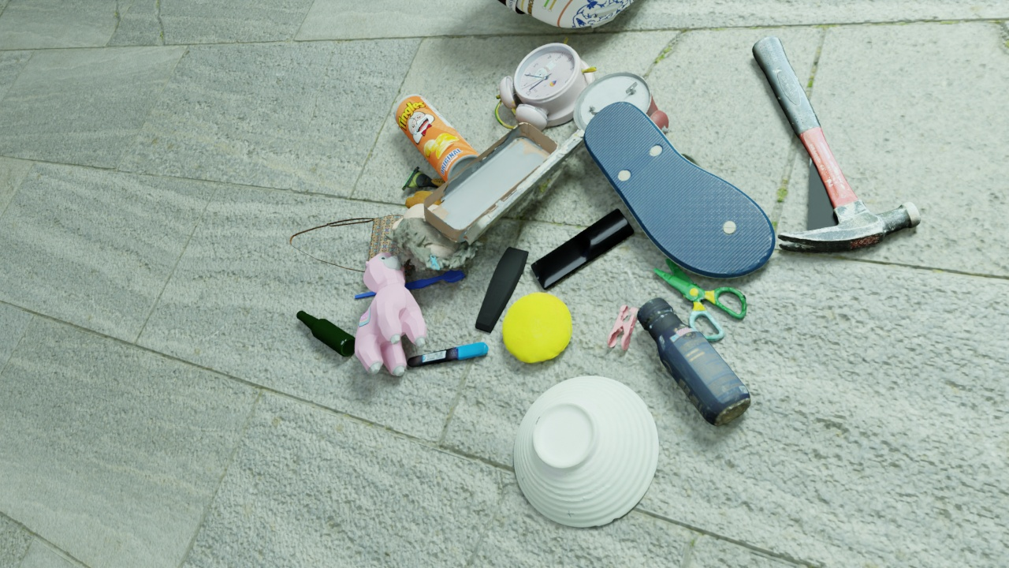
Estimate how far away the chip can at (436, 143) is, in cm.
110.1
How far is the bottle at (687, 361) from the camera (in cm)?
80.8
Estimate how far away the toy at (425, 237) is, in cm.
102.6
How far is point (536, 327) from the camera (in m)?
0.897
